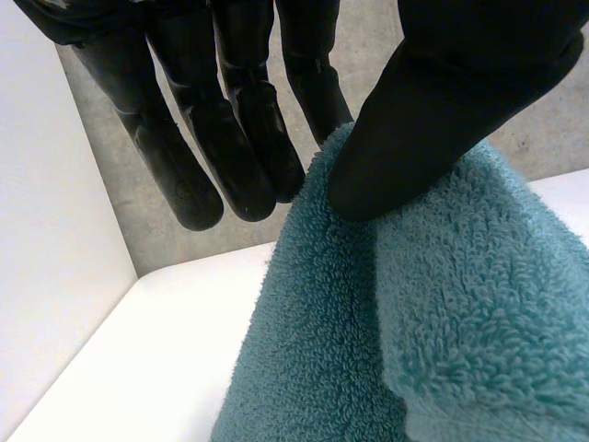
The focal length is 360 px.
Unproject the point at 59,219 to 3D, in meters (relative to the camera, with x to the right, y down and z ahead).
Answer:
(-0.322, -0.006, 0.489)

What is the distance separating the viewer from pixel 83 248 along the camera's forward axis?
0.526m

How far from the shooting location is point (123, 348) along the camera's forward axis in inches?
16.96

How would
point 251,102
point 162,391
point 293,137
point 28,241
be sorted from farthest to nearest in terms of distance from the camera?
1. point 293,137
2. point 28,241
3. point 162,391
4. point 251,102

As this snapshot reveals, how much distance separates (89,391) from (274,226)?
40.6 cm

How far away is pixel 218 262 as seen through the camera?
25.54 inches

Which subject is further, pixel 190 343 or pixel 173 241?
pixel 173 241

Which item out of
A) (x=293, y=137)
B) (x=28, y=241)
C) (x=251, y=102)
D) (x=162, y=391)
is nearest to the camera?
(x=251, y=102)

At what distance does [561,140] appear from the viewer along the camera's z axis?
69.7 centimetres

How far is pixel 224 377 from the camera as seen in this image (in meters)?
0.341

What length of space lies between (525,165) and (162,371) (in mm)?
729

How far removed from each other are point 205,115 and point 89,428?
31.9 centimetres

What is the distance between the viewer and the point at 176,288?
22.68 inches

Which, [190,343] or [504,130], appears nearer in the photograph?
[190,343]

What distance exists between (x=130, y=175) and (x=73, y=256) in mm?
199

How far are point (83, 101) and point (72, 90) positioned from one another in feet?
0.073

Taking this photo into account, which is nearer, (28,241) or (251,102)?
(251,102)

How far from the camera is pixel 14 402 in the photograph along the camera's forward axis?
0.345 metres

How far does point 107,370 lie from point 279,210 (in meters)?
0.389

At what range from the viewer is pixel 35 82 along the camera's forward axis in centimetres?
50.4

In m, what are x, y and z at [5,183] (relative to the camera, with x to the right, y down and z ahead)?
(-0.333, -0.046, 0.410)

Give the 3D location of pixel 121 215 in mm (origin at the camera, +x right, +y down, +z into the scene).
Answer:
(-321, -15, 662)

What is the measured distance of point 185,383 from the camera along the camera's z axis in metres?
0.341
